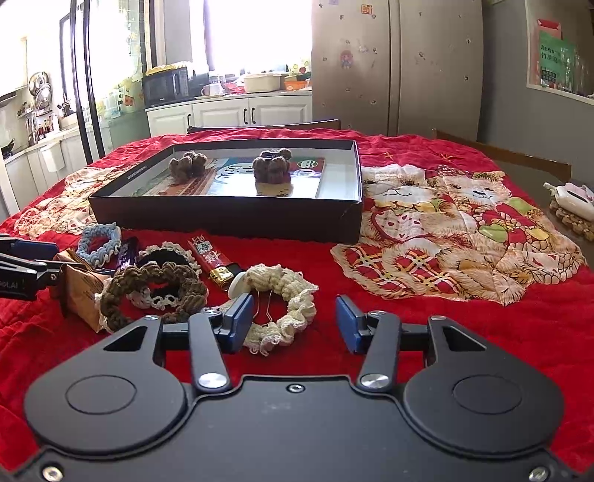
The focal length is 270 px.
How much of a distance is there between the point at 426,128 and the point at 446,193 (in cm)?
114.1

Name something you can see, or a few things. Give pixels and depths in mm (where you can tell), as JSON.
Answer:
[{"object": "shallow black cardboard box", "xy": [230, 217], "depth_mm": 247}, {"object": "gold cap", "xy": [220, 276], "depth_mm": 198}, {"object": "cream crocheted scrunchie", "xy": [286, 308]}]

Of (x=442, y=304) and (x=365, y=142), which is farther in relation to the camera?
(x=365, y=142)

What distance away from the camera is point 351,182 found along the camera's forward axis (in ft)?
1.08

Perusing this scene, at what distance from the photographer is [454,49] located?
3.240 feet

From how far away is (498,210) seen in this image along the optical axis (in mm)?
284

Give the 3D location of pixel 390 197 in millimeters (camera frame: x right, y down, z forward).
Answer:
(114, -43, 316)

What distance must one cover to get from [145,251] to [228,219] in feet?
0.27

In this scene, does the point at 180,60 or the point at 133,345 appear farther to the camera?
the point at 180,60

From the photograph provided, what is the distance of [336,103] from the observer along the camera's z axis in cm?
128.5

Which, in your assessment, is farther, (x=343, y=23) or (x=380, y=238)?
(x=343, y=23)

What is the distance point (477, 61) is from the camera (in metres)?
0.98

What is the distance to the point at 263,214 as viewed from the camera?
24.0cm

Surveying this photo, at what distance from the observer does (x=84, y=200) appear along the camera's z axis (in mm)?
376

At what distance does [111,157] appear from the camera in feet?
1.92

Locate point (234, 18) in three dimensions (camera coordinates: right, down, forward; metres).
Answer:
(-0.505, -1.792, 1.751)

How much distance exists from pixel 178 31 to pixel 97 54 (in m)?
0.76

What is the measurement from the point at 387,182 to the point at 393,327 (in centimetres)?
29.3
